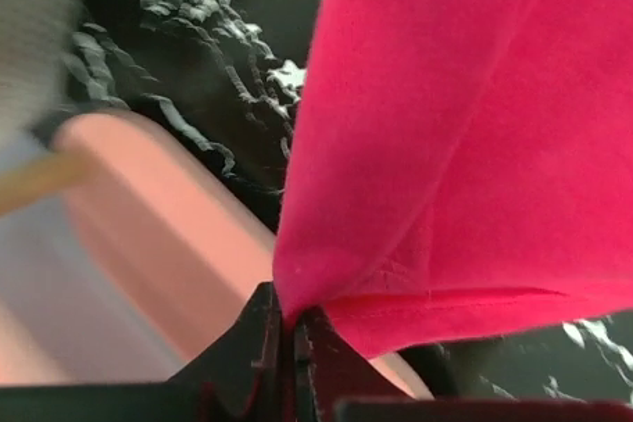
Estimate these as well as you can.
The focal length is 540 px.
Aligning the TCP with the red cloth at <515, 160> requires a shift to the right.
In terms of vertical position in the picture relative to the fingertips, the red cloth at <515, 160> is further up.
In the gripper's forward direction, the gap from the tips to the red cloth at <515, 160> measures 3 inches.
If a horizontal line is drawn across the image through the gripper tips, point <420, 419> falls below it.
